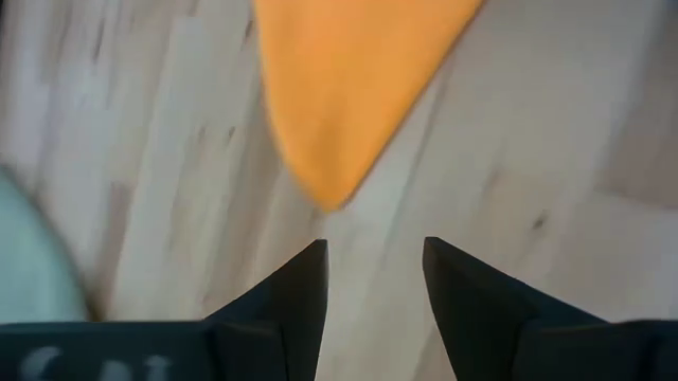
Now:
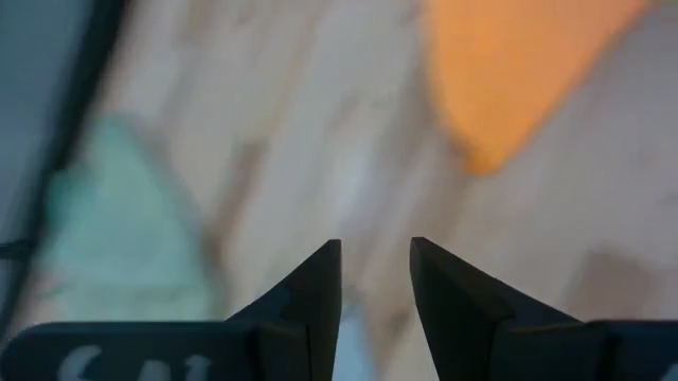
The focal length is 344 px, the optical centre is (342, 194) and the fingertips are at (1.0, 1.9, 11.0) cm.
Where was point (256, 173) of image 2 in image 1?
[128, 213]
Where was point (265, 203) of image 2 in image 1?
[139, 243]
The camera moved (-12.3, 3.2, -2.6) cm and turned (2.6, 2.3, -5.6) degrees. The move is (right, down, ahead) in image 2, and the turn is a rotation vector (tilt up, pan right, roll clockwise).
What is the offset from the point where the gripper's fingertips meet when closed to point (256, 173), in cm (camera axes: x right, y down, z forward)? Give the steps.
Same point in image 1: (128, 213)
Lens distortion: small
Corrected for the turn = (128, 213) rotated by (-2.6, -2.3, 5.6) degrees = (106, 207)
Disparity in x = 106 - 256 = -150 px
Pixels from centre = 106 - 342 = -236 px
Depth = (focal length * move right - pixels from centre * move ahead) / disparity = (344 * (-12.3) - (-236) * (-2.6)) / (-150) = (-4231.2 - 613.6) / (-150) = -4844.8 / (-150) = 32.3 cm
Right of the camera = (x - centre x) * depth / focal length = (256 - 342) * 32.3 / 344 = -8.1 cm
Down from the camera = (y - centre y) * depth / focal length = (173 - 194) * 32.3 / 344 = -2.0 cm
From the fingertips = (right, down, depth) - fingertips = (-8.1, -2.0, 32.3) - (1.0, 1.9, 11.0) = (-9.1, -3.9, 21.3) cm
Between the fingers? no
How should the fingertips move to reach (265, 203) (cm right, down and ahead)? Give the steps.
Same point in image 1: (139, 243)
Lens distortion: small
Corrected for the turn = (139, 243) rotated by (-2.6, -2.3, 5.6) degrees = (114, 239)
Disparity in x = 114 - 265 = -151 px
Pixels from centre = 114 - 342 = -228 px
Depth = (focal length * move right - pixels from centre * move ahead) / disparity = (344 * (-12.3) - (-228) * (-2.6)) / (-151) = (-4231.2 - 592.8) / (-151) = -4824 / (-151) = 31.9 cm
Right of the camera = (x - centre x) * depth / focal length = (265 - 342) * 31.9 / 344 = -7.1 cm
Down from the camera = (y - centre y) * depth / focal length = (203 - 194) * 31.9 / 344 = 0.8 cm
From the fingertips = (right, down, depth) - fingertips = (-7.1, 0.8, 31.9) - (1.0, 1.9, 11.0) = (-8.1, -1.1, 20.9) cm
Between the fingers? no
